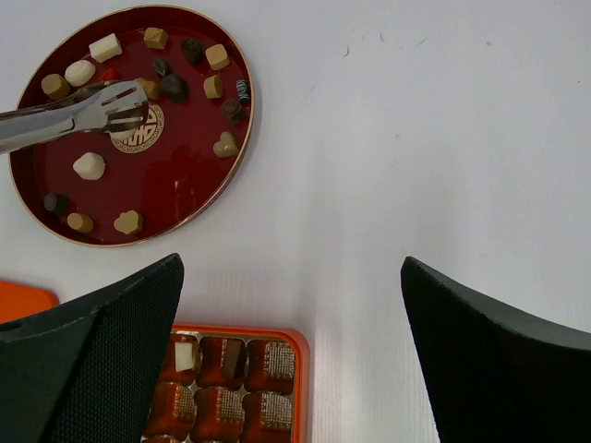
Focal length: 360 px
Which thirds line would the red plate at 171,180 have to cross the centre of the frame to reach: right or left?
right
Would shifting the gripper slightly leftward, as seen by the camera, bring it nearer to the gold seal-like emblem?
yes
